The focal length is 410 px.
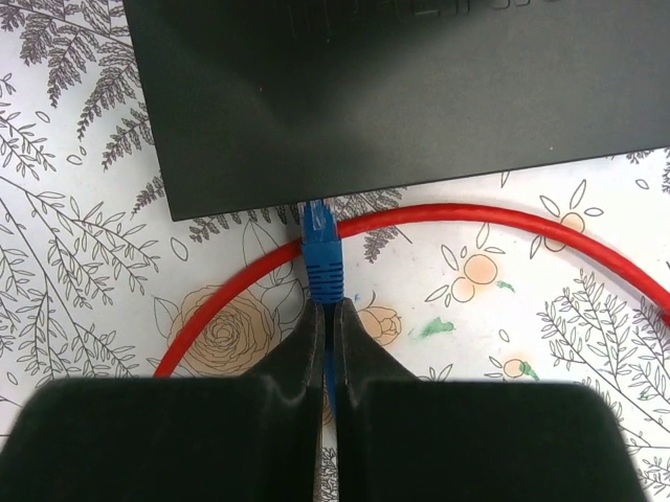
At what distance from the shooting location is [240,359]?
0.513ft

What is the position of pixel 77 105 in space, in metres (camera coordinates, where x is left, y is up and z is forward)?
(0.087, 0.051, 0.137)

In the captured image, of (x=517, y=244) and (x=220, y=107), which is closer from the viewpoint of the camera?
(x=220, y=107)

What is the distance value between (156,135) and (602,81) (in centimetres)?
13.0

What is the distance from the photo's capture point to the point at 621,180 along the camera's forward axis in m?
0.146

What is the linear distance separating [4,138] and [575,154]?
18.6 cm

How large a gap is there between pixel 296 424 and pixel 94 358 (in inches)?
5.53

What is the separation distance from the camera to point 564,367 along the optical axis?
0.526 ft

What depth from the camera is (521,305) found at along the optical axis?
155mm

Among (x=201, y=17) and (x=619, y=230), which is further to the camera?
(x=619, y=230)

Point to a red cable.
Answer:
(503, 214)

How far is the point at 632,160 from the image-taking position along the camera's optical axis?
145 mm

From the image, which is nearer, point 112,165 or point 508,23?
point 508,23

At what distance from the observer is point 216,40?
0.365 feet

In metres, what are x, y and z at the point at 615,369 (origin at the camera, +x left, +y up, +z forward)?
(-0.111, -0.045, 0.161)

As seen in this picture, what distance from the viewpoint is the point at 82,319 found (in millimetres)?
152

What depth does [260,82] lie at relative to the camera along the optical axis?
0.373ft

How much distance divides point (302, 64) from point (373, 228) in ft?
0.192

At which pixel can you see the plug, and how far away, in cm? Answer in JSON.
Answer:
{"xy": [322, 256], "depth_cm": 13.2}
